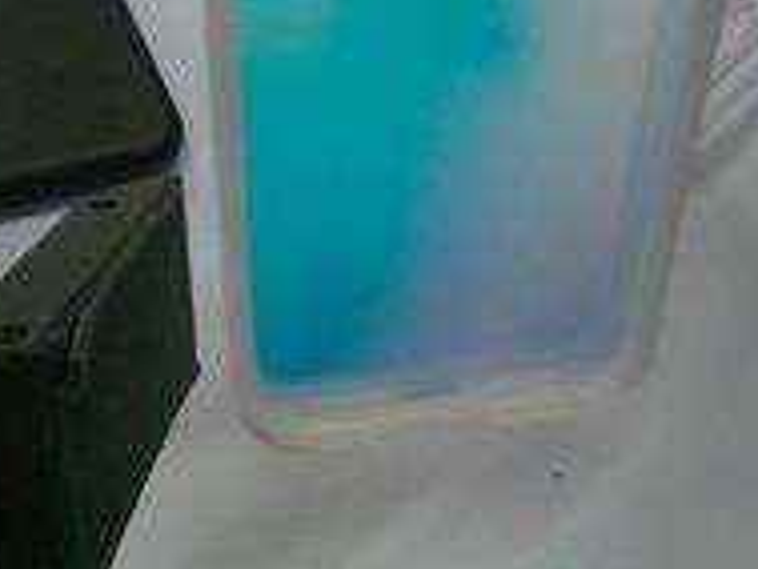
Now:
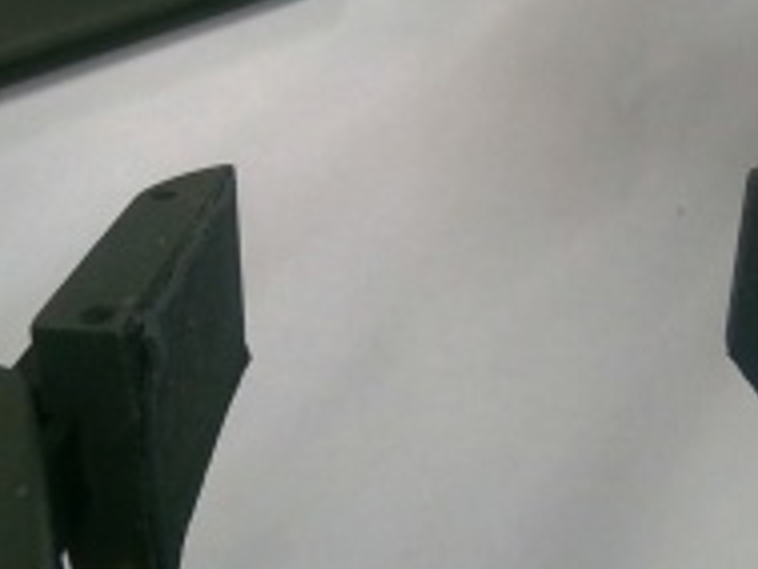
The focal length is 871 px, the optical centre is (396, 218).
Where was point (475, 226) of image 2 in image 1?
[289, 480]
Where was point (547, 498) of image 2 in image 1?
out of view
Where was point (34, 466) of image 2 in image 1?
on the gripper
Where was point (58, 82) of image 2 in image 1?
out of view
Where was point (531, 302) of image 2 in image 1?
out of view
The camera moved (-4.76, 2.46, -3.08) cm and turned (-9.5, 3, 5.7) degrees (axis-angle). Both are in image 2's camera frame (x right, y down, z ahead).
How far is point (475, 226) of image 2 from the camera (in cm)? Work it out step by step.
Match in image 1: (289, 480)
Lens distortion: small
Corrected for the turn = (289, 480) rotated by (9.5, -3, -5.7) degrees = (266, 341)
Shift in x = 266 - 475 = -209 px
Pixels from centre = 266 - 396 = -130 px
Depth = (focal length * move right - pixels from centre * move ahead) / shift = (871 * (-4.76) - (-130) * (-3.08)) / (-209) = (-4145.96 - 400.4) / (-209) = -4546.36 / (-209) = 21.8 cm
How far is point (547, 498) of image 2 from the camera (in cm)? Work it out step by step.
Match in image 1: out of view, so can't triangulate
Estimated depth: about 19.4 cm
